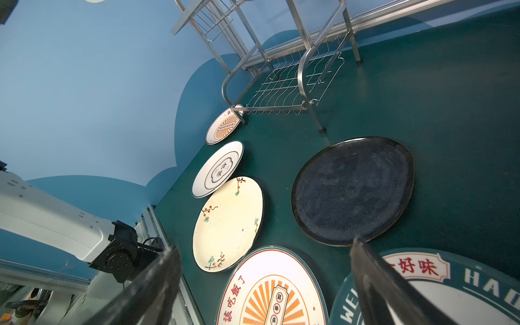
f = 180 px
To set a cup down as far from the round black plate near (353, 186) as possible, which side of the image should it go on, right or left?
left
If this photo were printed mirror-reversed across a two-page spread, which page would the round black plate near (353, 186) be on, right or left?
left
